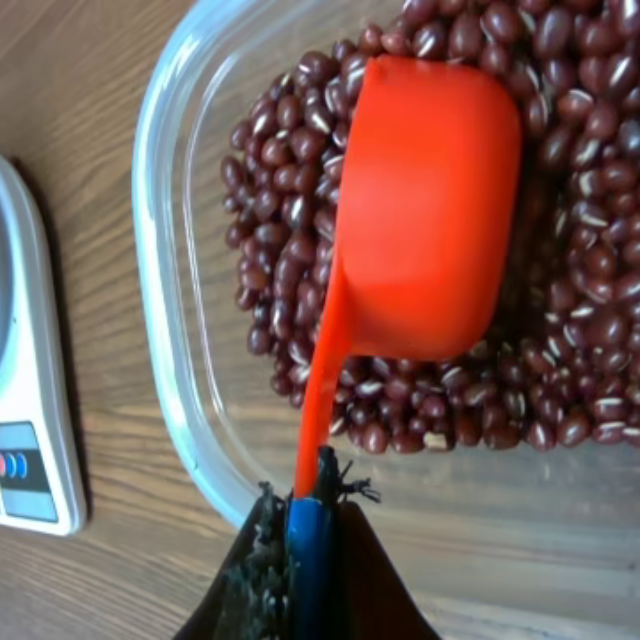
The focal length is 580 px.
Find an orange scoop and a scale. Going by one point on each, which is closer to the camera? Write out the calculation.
Orange scoop: at (431, 169), depth ≈ 10.1 cm
Scale: at (0, 409), depth ≈ 31.4 cm
Depths: 10.1 < 31.4
Closer to the camera: orange scoop
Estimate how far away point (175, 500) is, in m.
0.256
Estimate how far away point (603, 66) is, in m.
0.101
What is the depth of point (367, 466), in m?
0.188
